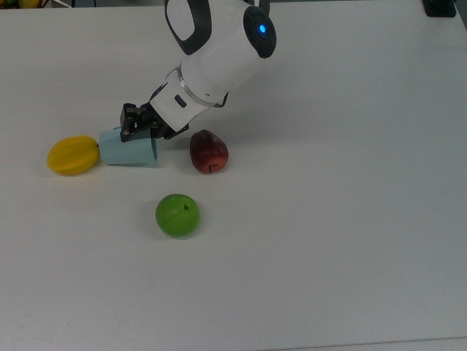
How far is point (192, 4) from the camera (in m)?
0.625
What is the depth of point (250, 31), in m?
0.592
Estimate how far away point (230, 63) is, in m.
0.616
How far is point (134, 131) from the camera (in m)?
0.820
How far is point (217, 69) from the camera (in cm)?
63.0
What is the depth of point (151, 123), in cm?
78.5
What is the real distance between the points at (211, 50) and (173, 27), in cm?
7.3
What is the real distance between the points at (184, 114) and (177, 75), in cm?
6.2
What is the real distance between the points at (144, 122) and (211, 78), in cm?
18.8
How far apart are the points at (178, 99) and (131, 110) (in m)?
0.121
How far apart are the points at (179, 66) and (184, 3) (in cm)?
9.6
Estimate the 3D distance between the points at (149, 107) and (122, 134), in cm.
10.5
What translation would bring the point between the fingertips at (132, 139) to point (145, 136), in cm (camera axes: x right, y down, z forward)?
2.6, -0.5, 0.0
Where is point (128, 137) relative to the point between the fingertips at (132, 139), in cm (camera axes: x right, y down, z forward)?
-0.5, -0.1, -3.7
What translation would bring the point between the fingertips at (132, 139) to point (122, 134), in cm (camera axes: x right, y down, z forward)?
-1.6, -0.7, -3.5
